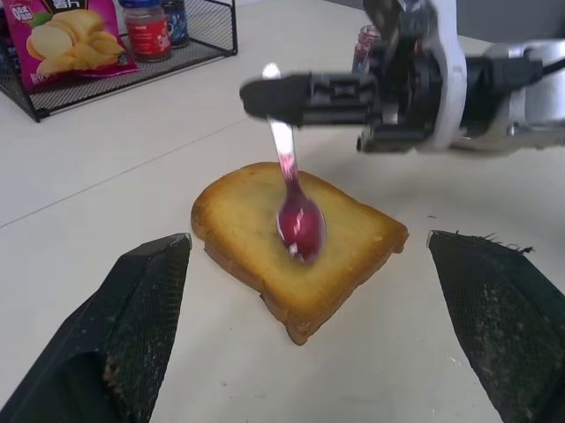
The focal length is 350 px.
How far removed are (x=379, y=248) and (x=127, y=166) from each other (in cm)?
24.0

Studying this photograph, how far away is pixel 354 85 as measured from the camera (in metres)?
0.195

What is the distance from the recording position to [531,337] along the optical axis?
0.205ft

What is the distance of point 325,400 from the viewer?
0.180 meters

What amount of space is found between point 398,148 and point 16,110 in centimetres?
43.5

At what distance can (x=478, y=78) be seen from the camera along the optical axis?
0.587 feet

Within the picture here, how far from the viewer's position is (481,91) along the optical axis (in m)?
0.181

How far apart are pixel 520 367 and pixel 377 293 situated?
0.169 metres

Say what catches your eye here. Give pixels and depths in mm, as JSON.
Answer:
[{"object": "spoon", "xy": [293, 205], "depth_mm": 210}, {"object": "bread slice", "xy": [305, 286], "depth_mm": 194}]

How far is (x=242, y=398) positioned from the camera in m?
0.180

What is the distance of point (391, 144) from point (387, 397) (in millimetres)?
138

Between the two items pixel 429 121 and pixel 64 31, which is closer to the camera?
pixel 429 121

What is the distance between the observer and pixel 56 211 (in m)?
0.281

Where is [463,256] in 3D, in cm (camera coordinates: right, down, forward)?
(4.5, 1.1, 8.5)

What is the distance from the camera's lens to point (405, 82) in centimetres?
18.6

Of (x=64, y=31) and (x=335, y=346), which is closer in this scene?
(x=335, y=346)

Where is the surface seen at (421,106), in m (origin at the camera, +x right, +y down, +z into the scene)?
(0.072, -0.054, 0.178)

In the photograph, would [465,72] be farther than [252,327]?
No
